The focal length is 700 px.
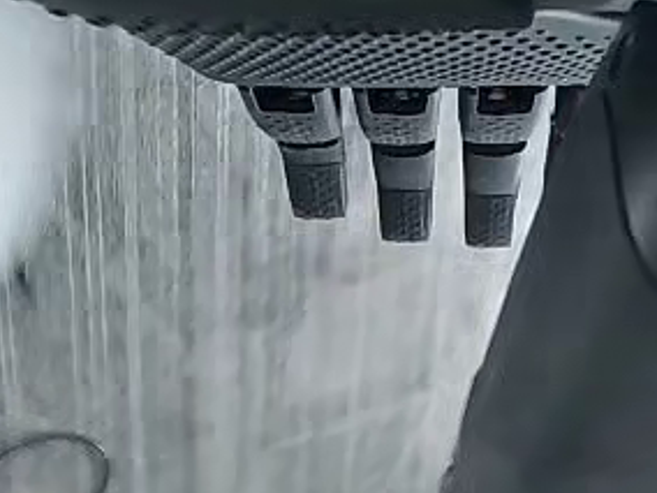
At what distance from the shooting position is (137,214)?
765 millimetres

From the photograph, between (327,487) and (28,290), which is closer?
(28,290)

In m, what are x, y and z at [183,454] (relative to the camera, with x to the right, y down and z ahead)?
(-0.173, 0.259, 0.936)

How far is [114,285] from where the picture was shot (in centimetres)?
78.7

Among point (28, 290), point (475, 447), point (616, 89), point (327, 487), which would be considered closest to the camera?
point (616, 89)

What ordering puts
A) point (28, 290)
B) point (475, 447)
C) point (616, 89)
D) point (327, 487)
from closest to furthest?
point (616, 89)
point (475, 447)
point (28, 290)
point (327, 487)

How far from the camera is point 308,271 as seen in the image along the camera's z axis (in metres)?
0.92

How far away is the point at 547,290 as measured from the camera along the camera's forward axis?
0.219 ft

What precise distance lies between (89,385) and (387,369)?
0.43 meters

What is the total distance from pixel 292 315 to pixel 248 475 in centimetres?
24.9

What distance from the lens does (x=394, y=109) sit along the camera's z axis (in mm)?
125

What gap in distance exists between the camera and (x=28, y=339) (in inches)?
30.06

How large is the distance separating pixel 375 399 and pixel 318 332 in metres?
0.20

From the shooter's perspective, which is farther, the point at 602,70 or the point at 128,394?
the point at 128,394

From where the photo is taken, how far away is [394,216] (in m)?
0.16

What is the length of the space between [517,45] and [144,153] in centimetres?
69.2

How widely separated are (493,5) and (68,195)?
0.71 m

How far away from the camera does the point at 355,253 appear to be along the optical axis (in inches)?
37.10

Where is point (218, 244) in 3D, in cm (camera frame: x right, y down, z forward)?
(-11.9, -0.3, 82.9)

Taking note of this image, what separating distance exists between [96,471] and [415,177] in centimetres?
82.4

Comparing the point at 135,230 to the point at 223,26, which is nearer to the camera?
the point at 223,26

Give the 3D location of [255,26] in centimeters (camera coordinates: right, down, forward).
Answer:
(-0.7, -2.2, 7.3)

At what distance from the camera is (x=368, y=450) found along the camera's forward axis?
3.764 ft
